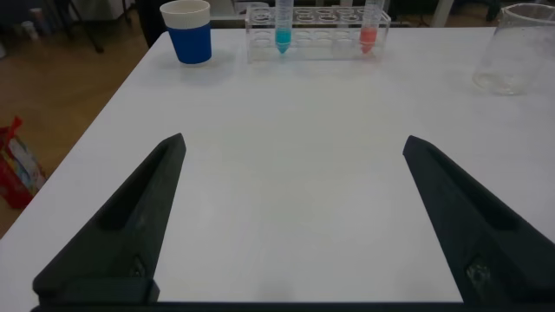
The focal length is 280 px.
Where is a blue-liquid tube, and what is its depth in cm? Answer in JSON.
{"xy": [284, 39], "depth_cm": 47.5}
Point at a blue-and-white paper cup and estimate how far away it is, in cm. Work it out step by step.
Pixel: (195, 35)
Endpoints: (169, 33), (210, 31)
Apparent size = sqrt((210 - 169)**2 + (33 - 31)**2) = 41 px
Physical size ~ 6.4 cm
Distance = focal length * physical size / apparent size = 280 * 6.4 / 41 = 43.7 cm
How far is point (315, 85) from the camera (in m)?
0.44
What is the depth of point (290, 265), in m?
0.23
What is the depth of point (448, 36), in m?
0.58
